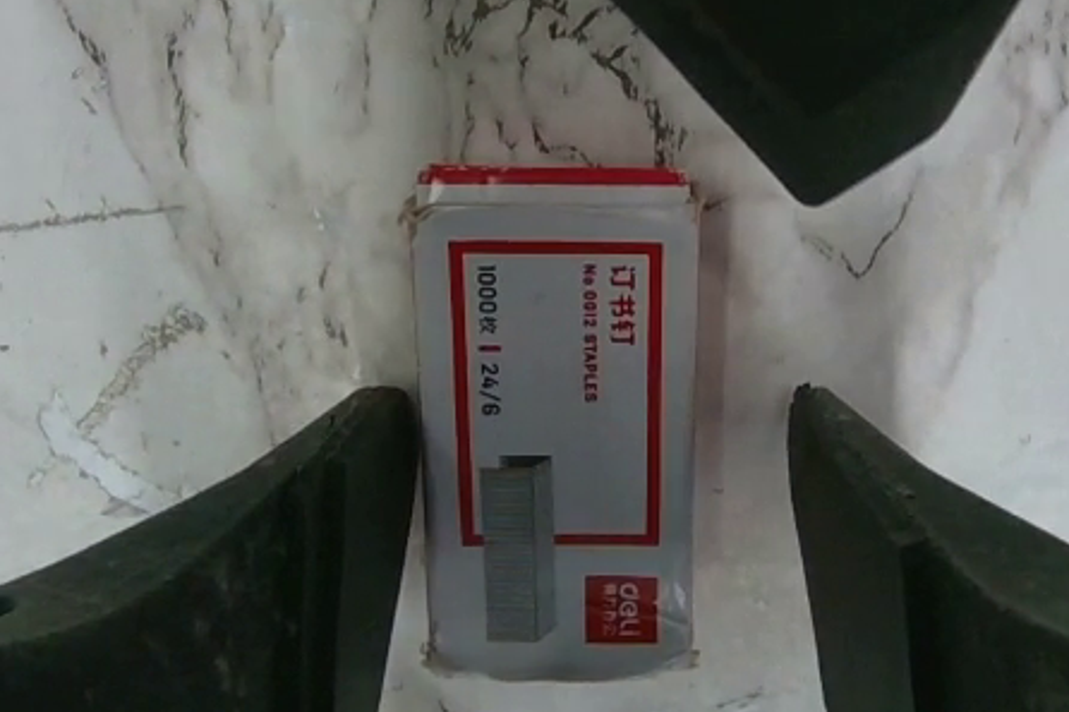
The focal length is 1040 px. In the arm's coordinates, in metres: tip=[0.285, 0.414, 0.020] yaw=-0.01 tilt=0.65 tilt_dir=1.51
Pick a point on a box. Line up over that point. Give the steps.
Box: at (554, 250)
Where the gripper would land: (598, 405)
Offset right in the picture: about -0.004 m
Offset up in the picture: about 0.026 m
Picture right, in the arm's axes = (cos(yaw), sin(yaw)) = (cos(-0.01), sin(-0.01)) = (1.000, -0.010)
Picture up, in the arm's axes = (-sin(yaw), cos(yaw)) = (0.010, 1.000)
Move = offset right * picture right + offset up * picture up = -0.004 * (1.000, -0.010) + 0.026 * (0.010, 1.000) = (-0.004, 0.026) m
Goal = tip + move = (0.285, 0.414) + (-0.004, 0.026) = (0.281, 0.440) m
Distance to move = sqrt((-0.004)^2 + 0.026^2) = 0.026 m
Lined up before the move (within 0.02 m)? 0.026 >= 0.02, so no
